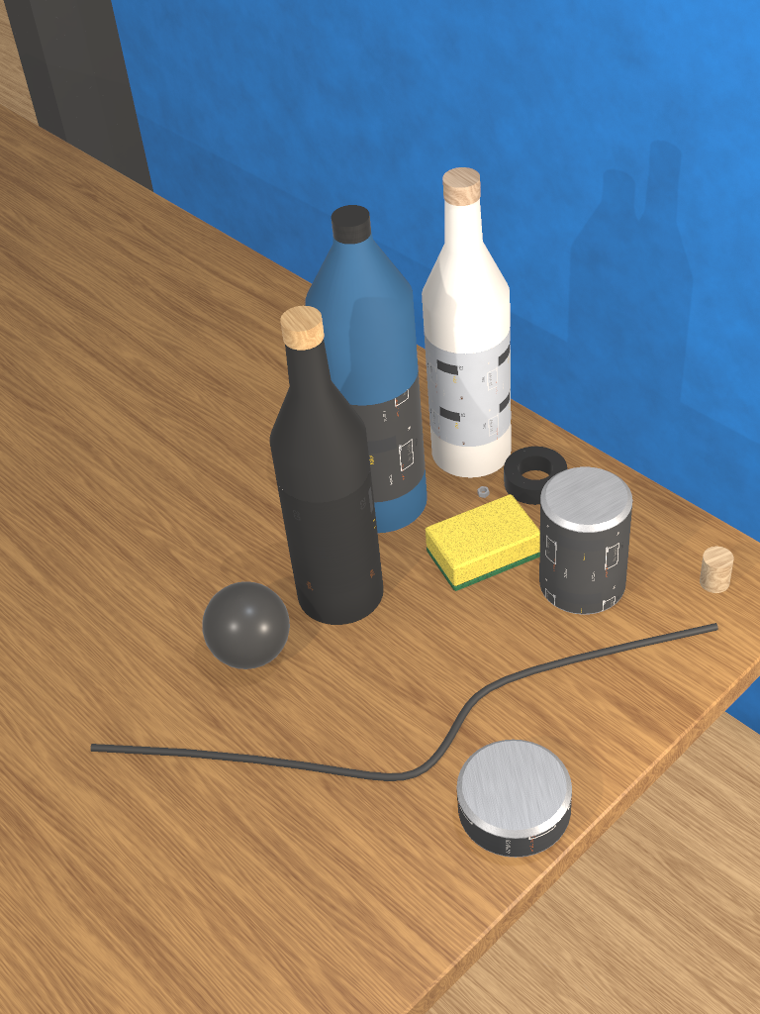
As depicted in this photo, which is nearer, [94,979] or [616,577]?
[94,979]

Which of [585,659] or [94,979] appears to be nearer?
[94,979]

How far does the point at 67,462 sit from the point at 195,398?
14.6cm

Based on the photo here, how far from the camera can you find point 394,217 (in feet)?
6.19

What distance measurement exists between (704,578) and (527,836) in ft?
1.00

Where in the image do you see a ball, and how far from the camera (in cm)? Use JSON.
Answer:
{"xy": [245, 625], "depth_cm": 109.9}

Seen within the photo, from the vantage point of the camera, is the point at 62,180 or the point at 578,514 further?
the point at 62,180

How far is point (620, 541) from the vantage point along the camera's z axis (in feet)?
3.64

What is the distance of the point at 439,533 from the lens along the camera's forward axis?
119.9cm

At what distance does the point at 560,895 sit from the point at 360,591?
80.2 cm

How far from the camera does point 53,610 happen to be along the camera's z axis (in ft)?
3.97

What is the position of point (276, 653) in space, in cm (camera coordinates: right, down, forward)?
(-8.5, 12.0, 112.4)

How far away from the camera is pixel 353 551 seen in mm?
1116

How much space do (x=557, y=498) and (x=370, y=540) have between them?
0.16 m

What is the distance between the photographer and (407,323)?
1.10 m

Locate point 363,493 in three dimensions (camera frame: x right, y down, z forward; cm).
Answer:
(-1.3, -1.1, 108.6)

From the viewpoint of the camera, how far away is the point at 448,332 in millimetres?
1170

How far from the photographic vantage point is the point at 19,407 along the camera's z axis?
141.0 centimetres
